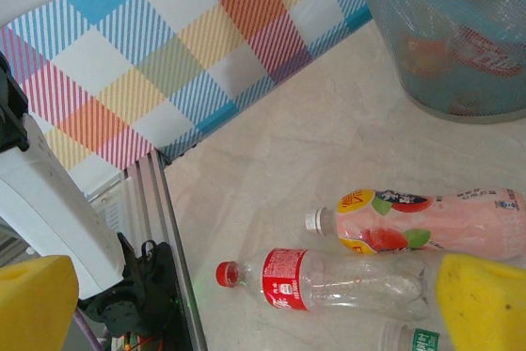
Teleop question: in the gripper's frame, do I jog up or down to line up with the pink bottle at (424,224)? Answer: Move the gripper down.
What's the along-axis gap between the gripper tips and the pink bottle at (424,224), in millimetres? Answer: Looks like 207 mm.
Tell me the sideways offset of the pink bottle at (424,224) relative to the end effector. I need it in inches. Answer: Looks like 6.4 in to the right.
